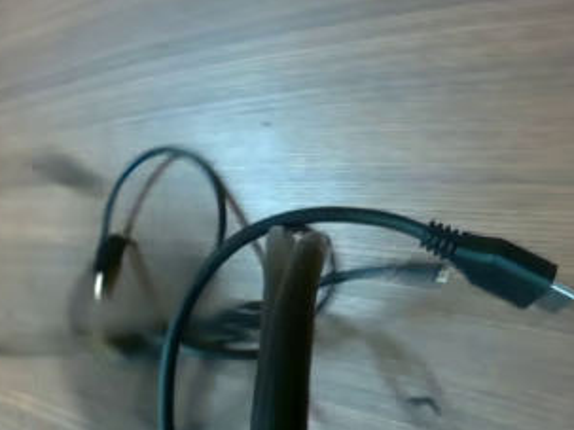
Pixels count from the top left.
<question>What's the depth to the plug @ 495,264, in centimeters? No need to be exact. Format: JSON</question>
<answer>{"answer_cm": 32}</answer>
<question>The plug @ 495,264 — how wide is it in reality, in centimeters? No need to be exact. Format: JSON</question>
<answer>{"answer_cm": 3}</answer>
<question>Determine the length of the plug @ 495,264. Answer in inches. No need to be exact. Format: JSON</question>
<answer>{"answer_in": 3}</answer>
